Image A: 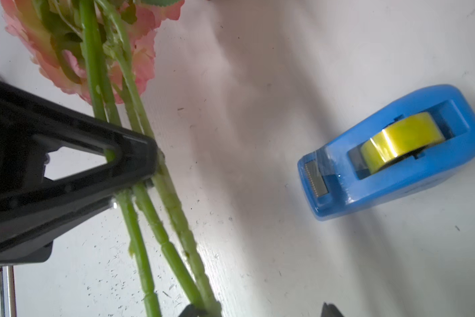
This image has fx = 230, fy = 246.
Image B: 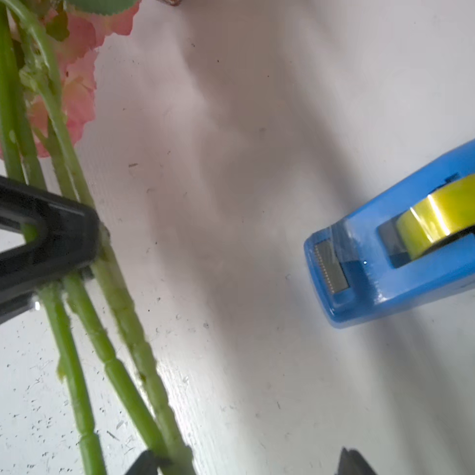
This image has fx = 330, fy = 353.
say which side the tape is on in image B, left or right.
right
